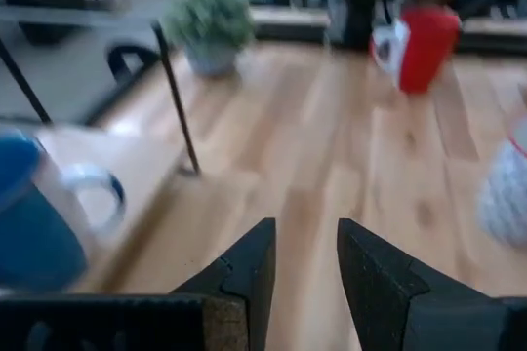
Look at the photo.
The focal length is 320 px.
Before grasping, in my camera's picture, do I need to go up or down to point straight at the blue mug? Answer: down
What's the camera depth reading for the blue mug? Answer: approx. 7.5 in
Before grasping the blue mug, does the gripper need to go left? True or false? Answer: true
